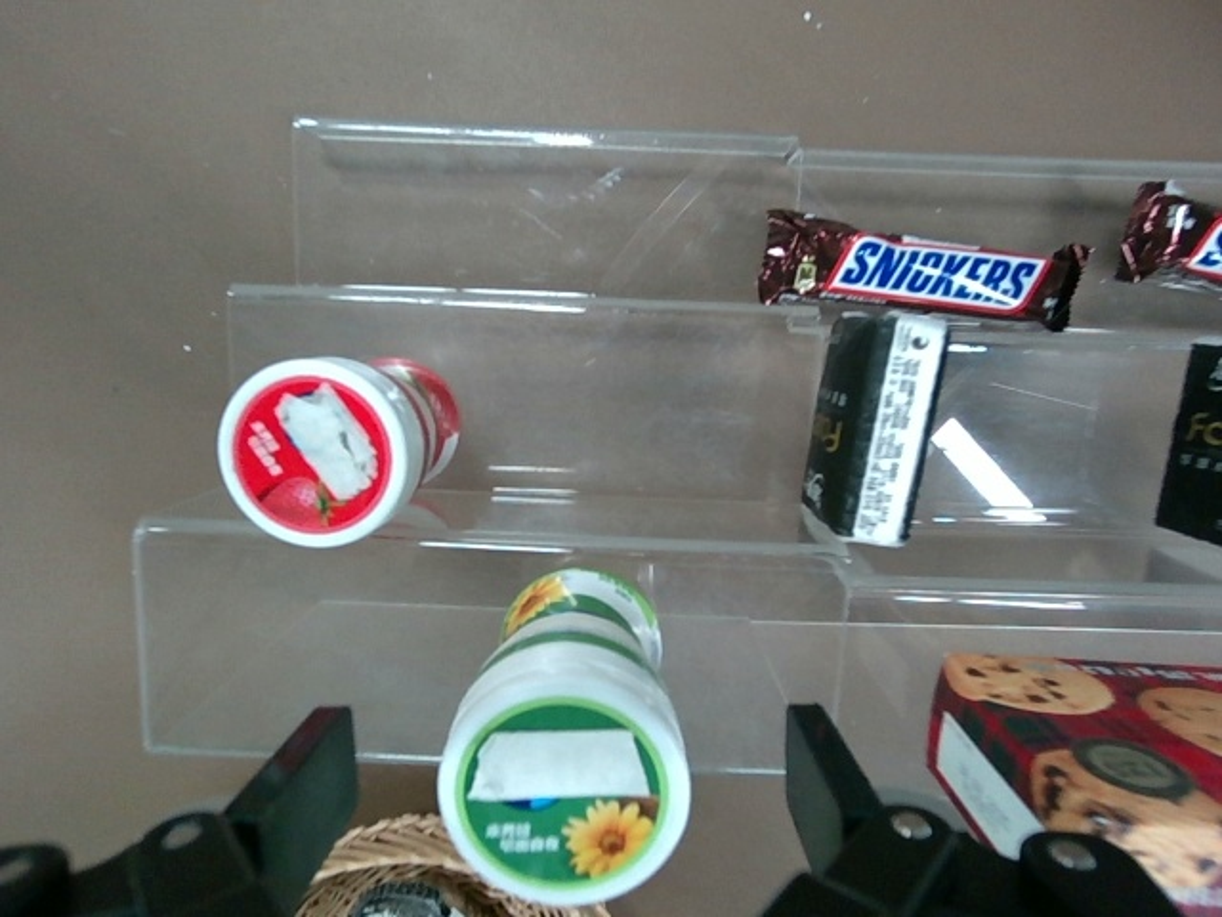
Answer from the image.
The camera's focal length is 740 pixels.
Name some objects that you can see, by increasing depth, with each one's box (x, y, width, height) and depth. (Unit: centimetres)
1. red cookie box: [928, 653, 294, 264], 18.3 cm
2. white red container: [218, 357, 242, 191], 20.8 cm
3. black small box: [802, 313, 145, 233], 23.5 cm
4. Snickers candy bar: [1115, 181, 107, 107], 31.8 cm
5. Snickers candy bar: [758, 210, 332, 121], 32.8 cm
6. wicker basket: [298, 816, 311, 101], 36.4 cm
7. clear acrylic display shelf: [136, 120, 1086, 679], 37.7 cm

